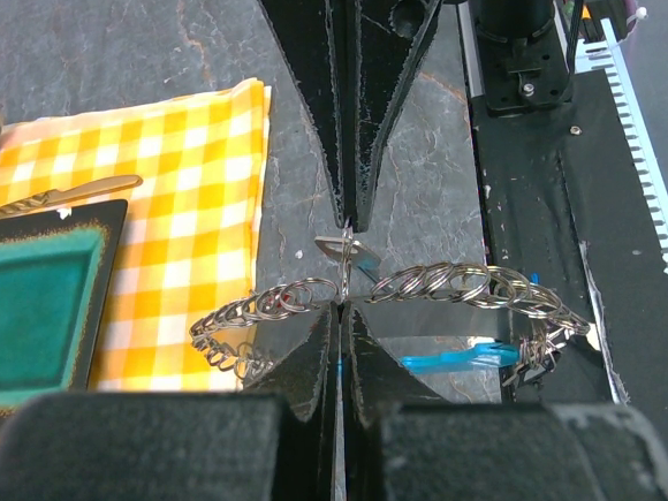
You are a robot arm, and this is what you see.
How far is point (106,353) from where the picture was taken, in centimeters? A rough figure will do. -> around 38 cm
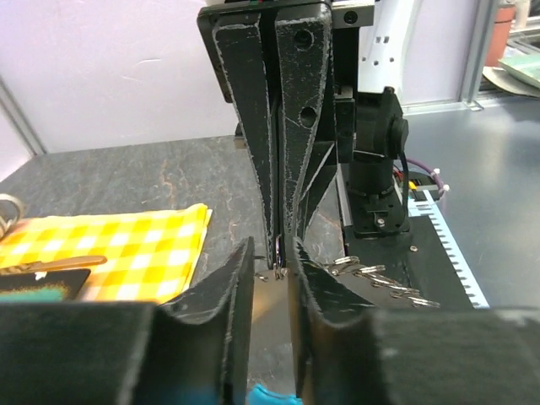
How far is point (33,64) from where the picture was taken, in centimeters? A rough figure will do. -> around 71 cm
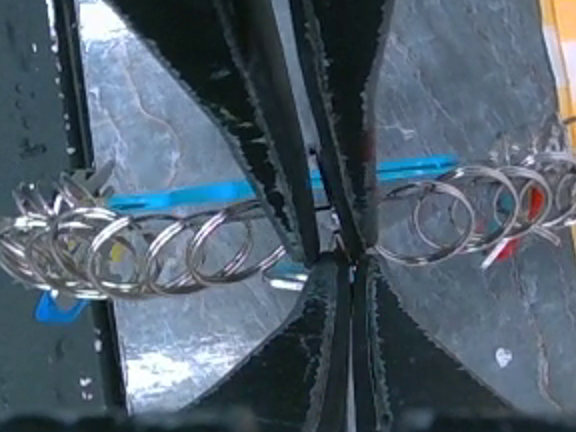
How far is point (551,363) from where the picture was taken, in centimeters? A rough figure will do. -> around 31 cm
